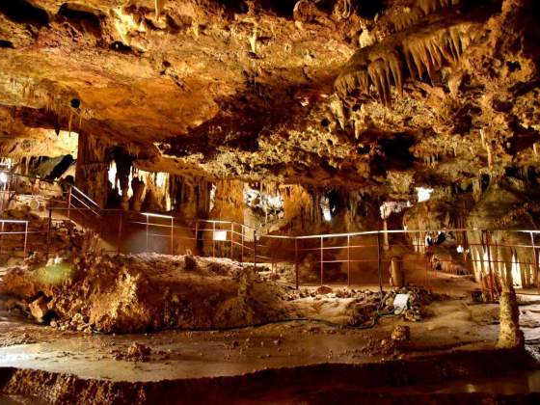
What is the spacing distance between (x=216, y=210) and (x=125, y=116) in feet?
24.2

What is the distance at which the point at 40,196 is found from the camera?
52.1 feet

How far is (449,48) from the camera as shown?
574 centimetres

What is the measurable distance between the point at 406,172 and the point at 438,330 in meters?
6.17

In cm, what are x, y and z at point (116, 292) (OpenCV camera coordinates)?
(-298, 175, 762)

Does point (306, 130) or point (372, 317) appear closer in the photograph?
point (372, 317)

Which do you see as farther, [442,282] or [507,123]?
[442,282]

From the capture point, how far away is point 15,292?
791cm

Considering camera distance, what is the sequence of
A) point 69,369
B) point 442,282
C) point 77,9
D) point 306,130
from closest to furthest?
point 69,369
point 77,9
point 306,130
point 442,282

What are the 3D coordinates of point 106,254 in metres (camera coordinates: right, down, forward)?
(-3.51, 1.11, 8.46)

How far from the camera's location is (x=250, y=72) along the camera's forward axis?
7177 mm

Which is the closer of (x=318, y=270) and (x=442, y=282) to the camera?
(x=442, y=282)

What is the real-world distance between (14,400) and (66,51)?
534cm

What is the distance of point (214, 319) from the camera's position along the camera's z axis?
7.74 meters

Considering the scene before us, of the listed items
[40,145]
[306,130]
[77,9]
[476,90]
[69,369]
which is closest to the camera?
[69,369]

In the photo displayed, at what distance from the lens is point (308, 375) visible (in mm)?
4786

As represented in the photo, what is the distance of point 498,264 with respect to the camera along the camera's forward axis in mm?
10849

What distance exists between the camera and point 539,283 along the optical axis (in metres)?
10.4

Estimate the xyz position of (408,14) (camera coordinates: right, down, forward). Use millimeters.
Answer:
(1937, -2625, 5386)

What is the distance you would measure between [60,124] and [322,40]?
841 centimetres

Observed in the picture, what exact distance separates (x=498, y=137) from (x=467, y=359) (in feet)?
18.3

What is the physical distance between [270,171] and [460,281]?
733 centimetres

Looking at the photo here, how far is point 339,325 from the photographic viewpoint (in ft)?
24.9
